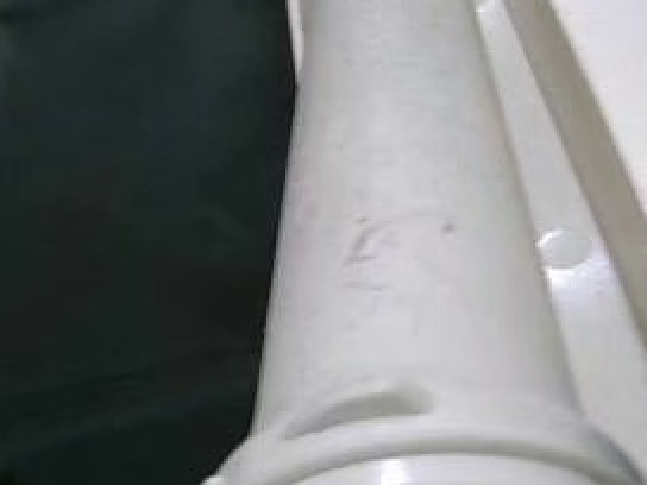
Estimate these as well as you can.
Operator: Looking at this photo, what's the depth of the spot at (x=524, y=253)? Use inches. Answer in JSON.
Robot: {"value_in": 4.8}
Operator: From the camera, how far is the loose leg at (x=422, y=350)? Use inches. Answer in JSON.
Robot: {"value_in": 3.7}
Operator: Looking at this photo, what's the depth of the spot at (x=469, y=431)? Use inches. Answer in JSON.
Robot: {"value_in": 3.0}
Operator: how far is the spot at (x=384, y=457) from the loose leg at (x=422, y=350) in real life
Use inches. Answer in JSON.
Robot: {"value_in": 0.8}
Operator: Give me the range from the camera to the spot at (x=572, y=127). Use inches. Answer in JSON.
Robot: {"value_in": 8.2}
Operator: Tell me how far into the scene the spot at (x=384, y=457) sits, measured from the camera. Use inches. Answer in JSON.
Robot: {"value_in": 2.9}
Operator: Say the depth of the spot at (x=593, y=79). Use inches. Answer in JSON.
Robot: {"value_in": 8.1}
